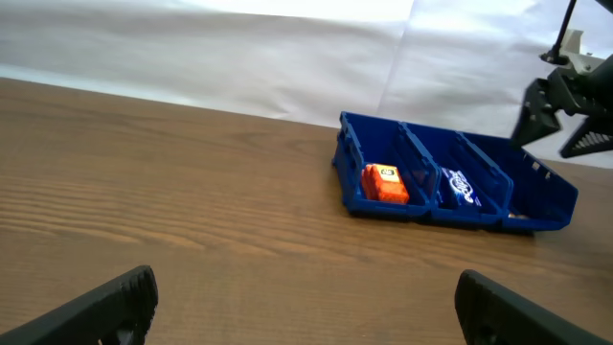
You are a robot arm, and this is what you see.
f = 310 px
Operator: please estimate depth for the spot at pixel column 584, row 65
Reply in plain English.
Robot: From the lens, the spot at pixel column 584, row 65 is about 360 millimetres away.
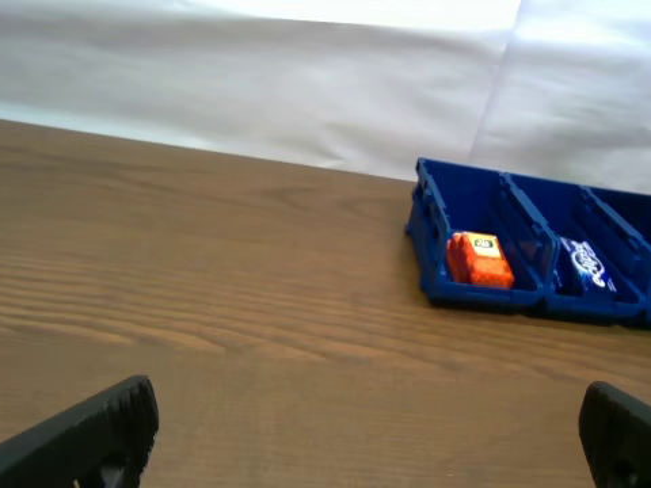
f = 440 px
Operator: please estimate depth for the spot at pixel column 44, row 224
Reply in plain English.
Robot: From the lens, the spot at pixel column 44, row 224 is about 419 millimetres away.
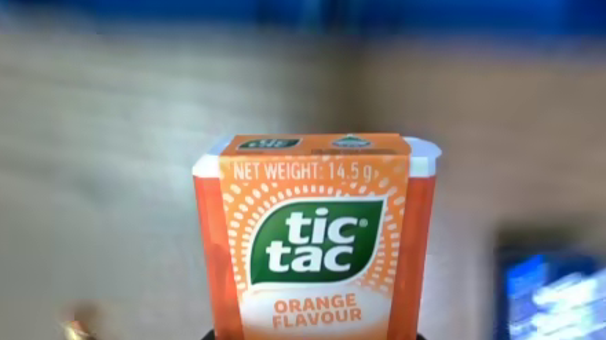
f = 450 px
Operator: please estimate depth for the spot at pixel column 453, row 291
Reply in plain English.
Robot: From the lens, the spot at pixel column 453, row 291 is about 180 millimetres away.
